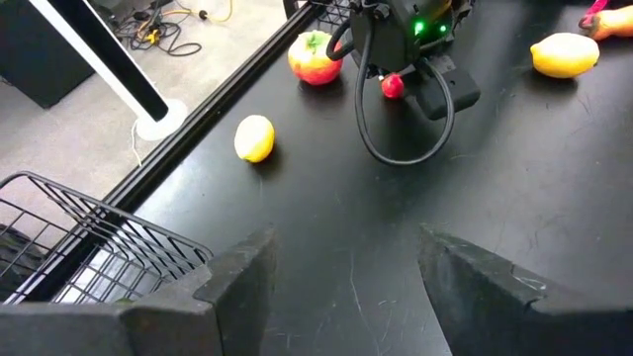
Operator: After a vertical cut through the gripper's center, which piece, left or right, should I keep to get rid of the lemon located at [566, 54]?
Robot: left
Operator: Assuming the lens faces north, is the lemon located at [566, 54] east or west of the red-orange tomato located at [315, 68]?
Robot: east
